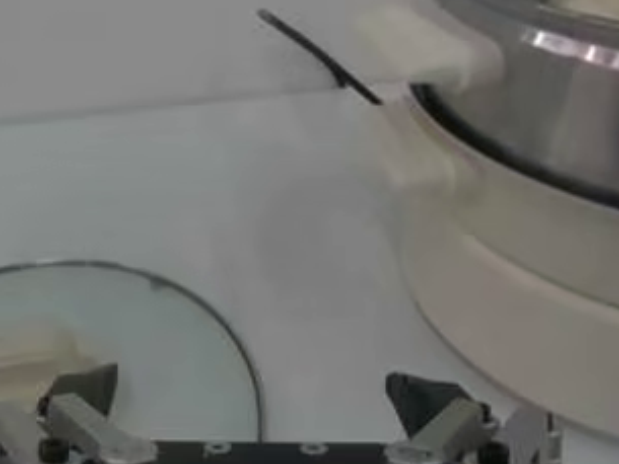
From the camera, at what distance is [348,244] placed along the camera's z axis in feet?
1.714

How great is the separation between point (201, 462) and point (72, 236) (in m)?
0.396

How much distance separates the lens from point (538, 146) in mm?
323

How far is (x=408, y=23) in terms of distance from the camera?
34.8 centimetres

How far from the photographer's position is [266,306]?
1.521ft

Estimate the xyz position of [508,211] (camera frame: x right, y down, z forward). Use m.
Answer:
(0.098, -0.010, 0.352)

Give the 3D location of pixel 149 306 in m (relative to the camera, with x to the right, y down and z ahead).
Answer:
(-0.111, 0.051, 0.449)

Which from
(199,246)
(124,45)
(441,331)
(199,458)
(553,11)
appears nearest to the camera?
(199,458)

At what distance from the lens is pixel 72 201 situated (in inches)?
21.69

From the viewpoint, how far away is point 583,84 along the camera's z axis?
11.62 inches

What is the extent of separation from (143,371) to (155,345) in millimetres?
23

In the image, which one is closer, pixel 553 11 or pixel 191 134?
pixel 553 11

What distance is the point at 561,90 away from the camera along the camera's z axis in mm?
303

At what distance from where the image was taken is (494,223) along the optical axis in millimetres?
364

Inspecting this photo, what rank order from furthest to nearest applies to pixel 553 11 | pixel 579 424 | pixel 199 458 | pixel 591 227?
pixel 579 424, pixel 591 227, pixel 553 11, pixel 199 458

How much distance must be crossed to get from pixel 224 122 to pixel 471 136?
36.6 cm

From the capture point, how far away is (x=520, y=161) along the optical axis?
1.092ft

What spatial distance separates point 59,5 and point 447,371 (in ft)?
1.546

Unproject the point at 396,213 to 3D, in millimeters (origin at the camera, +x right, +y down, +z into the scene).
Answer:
(68, -15, 556)

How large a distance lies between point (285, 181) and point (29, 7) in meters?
0.292

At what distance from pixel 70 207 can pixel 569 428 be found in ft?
1.304

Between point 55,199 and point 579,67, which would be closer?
point 579,67

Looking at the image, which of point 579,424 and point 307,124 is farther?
point 307,124
